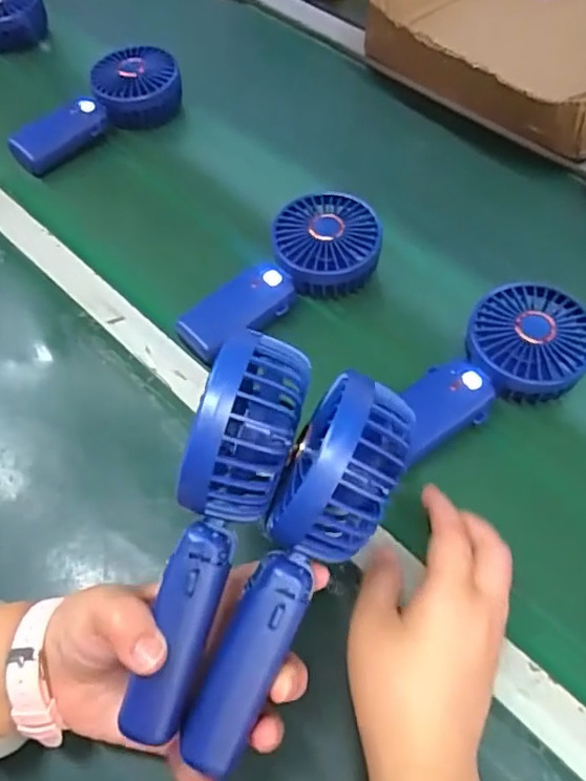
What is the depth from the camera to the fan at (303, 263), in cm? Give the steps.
Edge pixels: (175, 329), (380, 223)
True span parallel to the image plane ≈ 18.7 cm
Span in the image = √((380 - 175)² + (329 - 223)²) = 231 px
Focal length ≈ 630 px
Distance from the camera = focal length · true span / span in the image = 630 · 18.7 / 231 = 51.0 cm
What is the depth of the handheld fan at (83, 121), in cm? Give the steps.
Edge pixels: (7, 143), (180, 70)
True span parallel to the image plane ≈ 18.7 cm
Span in the image = √((180 - 7)² + (143 - 70)²) = 188 px
Distance from the camera = focal length · true span / span in the image = 630 · 18.7 / 188 = 62.7 cm
